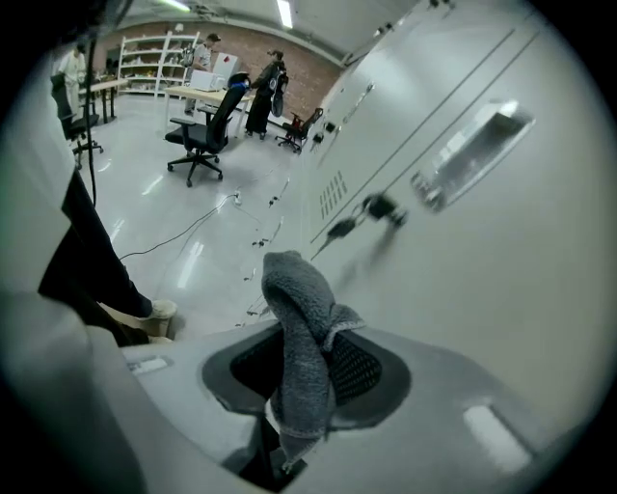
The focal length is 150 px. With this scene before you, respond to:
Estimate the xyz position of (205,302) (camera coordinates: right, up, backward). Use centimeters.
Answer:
(-72.2, -38.8, -86.0)

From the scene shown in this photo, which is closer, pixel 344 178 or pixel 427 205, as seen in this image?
pixel 427 205

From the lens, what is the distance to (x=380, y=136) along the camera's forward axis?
0.153 m

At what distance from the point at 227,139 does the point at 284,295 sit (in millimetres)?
1875

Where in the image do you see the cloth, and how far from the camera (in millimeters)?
[301,338], 83 millimeters

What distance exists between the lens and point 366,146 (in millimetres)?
176

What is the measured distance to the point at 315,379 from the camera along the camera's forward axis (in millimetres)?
71

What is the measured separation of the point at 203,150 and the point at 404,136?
1.741m

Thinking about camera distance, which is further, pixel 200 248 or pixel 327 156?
pixel 200 248

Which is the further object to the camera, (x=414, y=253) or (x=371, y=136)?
(x=371, y=136)

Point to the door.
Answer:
(482, 270)

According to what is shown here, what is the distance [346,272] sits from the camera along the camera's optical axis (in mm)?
154

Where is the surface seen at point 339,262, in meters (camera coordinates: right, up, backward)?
(0.037, -0.019, -0.169)

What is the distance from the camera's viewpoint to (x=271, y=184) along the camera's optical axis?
1926 millimetres

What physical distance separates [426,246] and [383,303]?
0.055m

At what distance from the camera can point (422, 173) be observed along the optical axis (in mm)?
96

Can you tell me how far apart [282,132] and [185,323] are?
422.5cm

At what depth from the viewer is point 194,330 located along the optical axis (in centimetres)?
72.5

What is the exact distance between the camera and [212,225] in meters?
1.191
